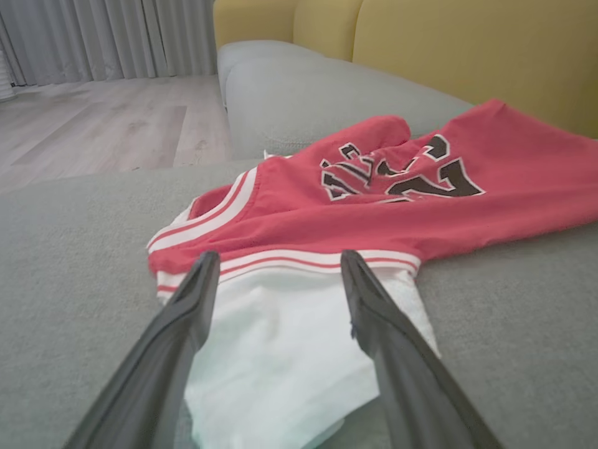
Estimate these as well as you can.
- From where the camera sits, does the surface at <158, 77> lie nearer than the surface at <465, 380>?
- No.
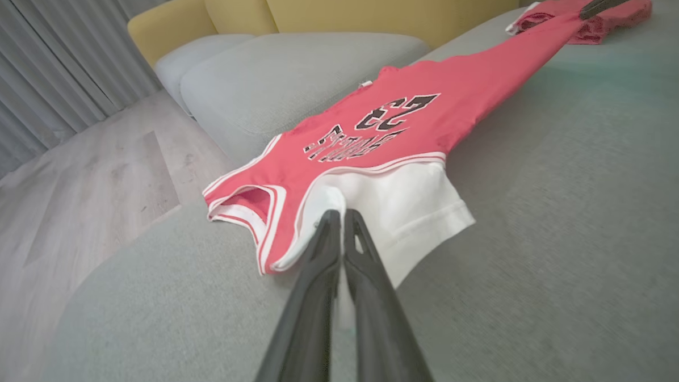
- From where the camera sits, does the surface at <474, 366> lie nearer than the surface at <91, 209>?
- Yes.
